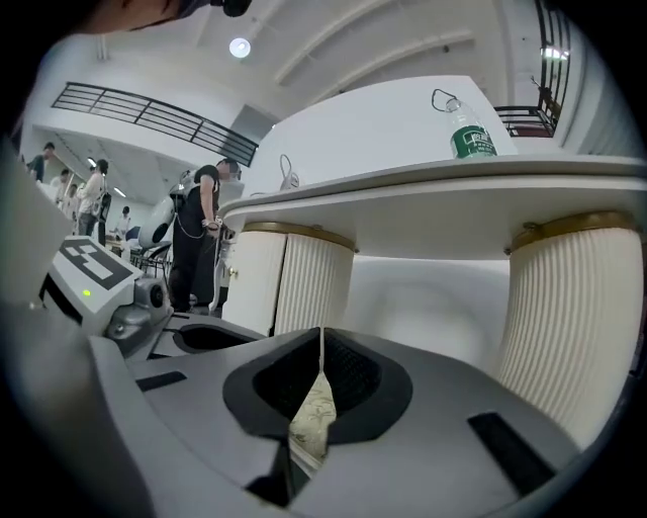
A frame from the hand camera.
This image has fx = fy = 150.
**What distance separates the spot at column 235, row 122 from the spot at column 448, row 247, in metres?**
About 4.347 m

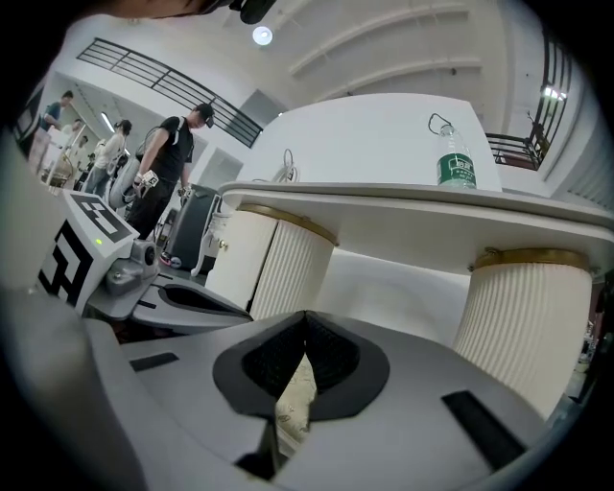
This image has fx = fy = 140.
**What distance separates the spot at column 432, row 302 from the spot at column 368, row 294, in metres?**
About 0.277 m

